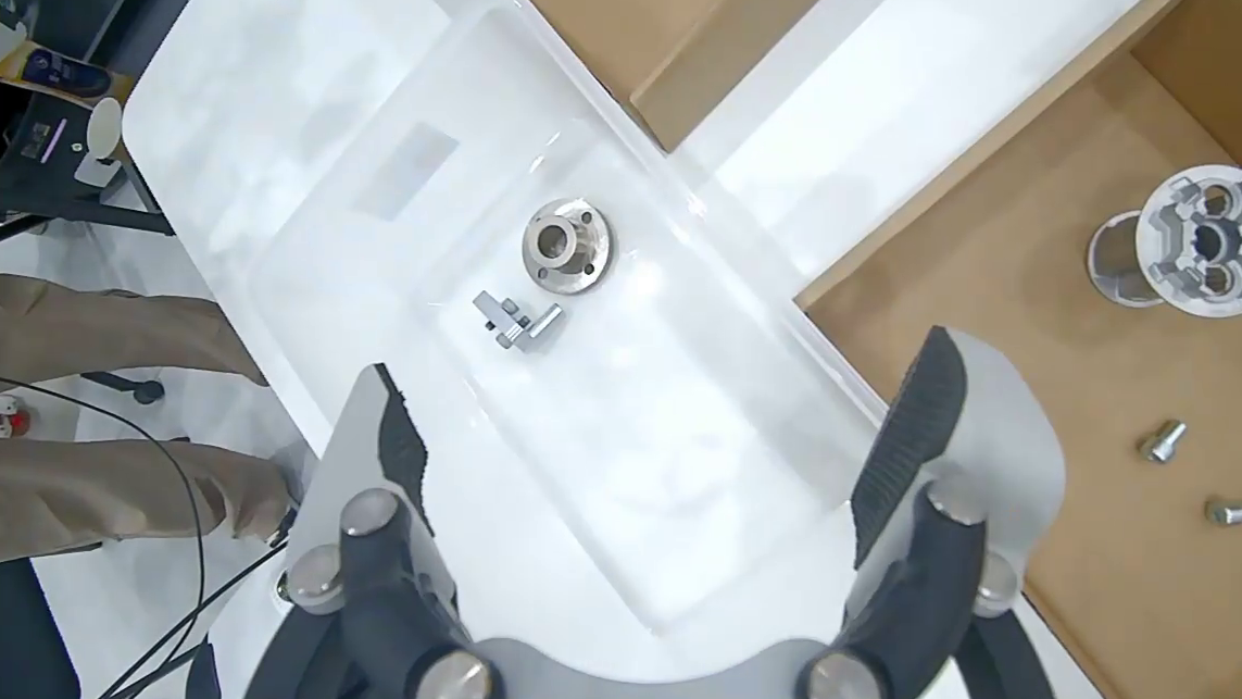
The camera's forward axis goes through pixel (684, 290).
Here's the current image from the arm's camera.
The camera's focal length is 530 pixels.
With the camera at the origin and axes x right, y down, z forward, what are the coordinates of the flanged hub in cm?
(-6.1, -3.1, 29.2)
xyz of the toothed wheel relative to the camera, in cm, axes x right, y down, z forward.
(20.3, -2.4, 18.2)
